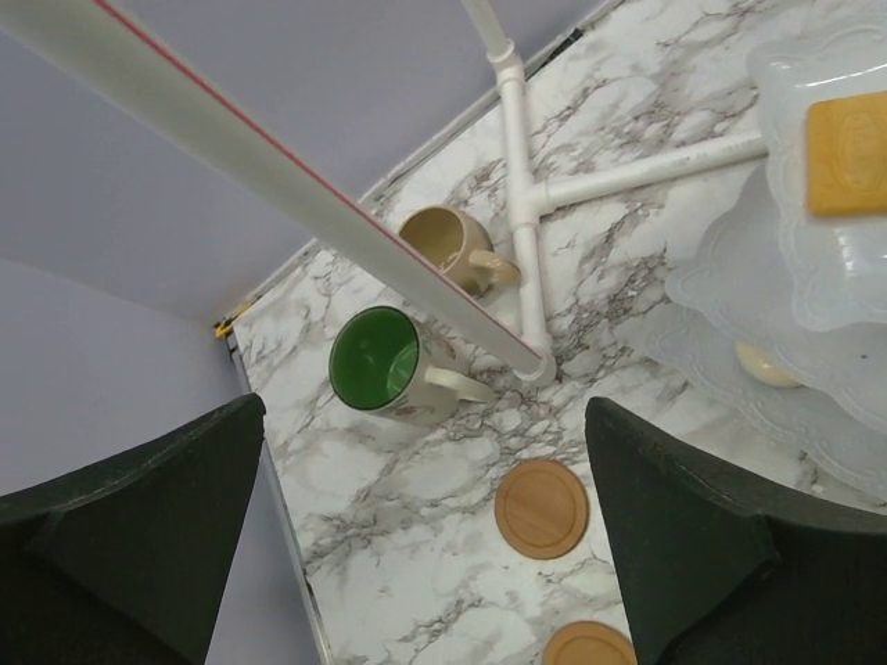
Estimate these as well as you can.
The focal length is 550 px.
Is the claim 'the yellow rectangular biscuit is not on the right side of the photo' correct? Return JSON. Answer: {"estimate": "no"}
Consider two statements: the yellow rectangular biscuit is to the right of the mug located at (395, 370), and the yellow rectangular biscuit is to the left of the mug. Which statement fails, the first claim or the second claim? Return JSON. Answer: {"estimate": "the second claim"}
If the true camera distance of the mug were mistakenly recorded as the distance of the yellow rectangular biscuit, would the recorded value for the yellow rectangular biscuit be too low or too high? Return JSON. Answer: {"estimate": "too high"}
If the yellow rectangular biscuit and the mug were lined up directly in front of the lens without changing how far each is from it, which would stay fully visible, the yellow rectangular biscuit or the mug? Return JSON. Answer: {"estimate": "the yellow rectangular biscuit"}
